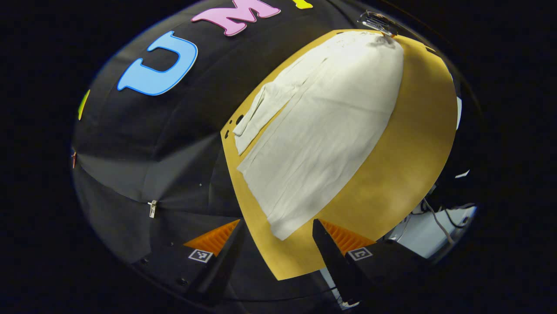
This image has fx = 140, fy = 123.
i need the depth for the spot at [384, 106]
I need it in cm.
approximately 19.0 centimeters
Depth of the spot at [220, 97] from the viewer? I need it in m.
approximately 0.526 meters
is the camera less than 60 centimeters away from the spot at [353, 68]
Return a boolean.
true
